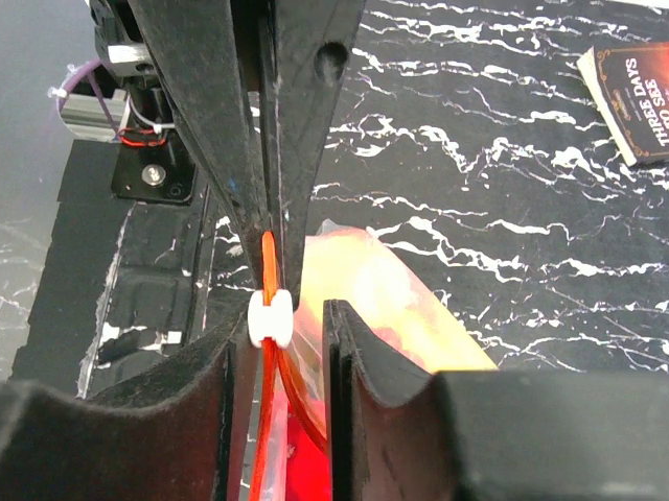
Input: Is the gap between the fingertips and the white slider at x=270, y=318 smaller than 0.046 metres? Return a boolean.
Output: True
